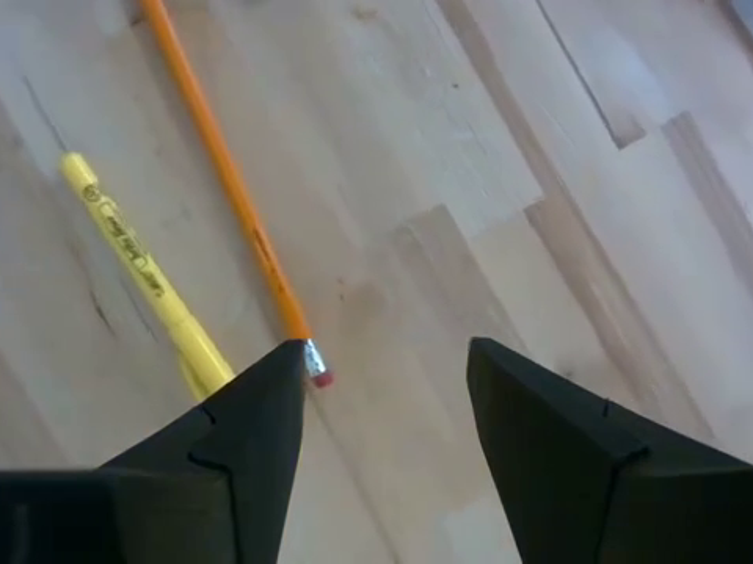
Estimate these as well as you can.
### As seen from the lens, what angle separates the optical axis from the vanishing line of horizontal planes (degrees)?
77°

